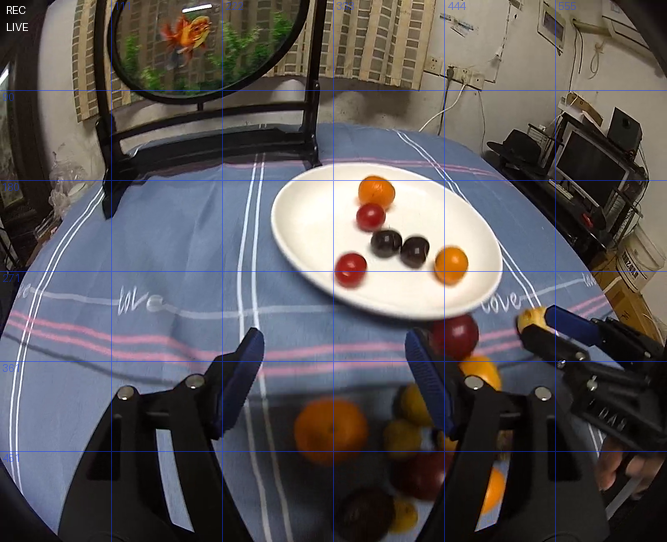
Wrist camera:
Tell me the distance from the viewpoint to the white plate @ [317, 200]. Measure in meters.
0.301
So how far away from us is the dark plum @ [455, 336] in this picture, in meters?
0.169
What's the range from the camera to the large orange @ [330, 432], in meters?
0.120
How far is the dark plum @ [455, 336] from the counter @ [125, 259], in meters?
0.331
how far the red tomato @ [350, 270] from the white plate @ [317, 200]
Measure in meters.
0.130
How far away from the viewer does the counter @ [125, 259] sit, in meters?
0.217
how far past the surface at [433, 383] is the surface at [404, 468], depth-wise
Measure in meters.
0.032
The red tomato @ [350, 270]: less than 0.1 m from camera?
no
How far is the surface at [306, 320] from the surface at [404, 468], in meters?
0.134
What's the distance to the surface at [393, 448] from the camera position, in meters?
0.125
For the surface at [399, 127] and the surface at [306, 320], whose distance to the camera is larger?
surface at [399, 127]
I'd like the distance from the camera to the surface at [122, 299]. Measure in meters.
0.181
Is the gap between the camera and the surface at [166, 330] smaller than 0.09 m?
no
